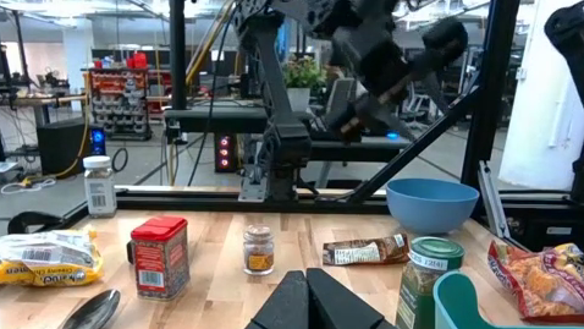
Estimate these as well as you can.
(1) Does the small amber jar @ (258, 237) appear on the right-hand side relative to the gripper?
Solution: No.
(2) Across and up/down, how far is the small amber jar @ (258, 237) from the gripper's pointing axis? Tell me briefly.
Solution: Move 2.2 cm to the left and 14.4 cm down.
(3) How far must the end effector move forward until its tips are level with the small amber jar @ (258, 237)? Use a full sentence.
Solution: In the pointing direction, the distance still to close between the jaws and the small amber jar @ (258, 237) is 37.4 cm.
